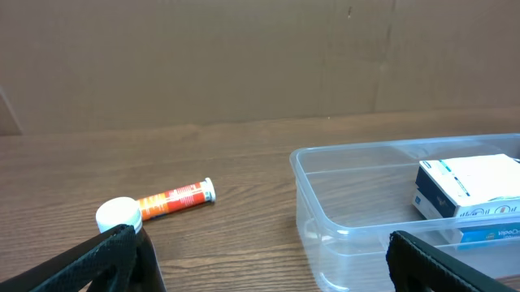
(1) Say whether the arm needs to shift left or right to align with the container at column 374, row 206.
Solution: right
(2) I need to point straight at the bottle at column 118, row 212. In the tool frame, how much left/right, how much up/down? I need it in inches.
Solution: 4.2 in left and 2.3 in down
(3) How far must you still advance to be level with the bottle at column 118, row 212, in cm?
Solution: ~8.4 cm
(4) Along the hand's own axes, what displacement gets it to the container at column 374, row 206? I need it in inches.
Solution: 6.2 in right, 6.3 in down and 8.6 in forward
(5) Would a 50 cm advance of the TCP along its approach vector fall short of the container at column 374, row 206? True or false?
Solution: false
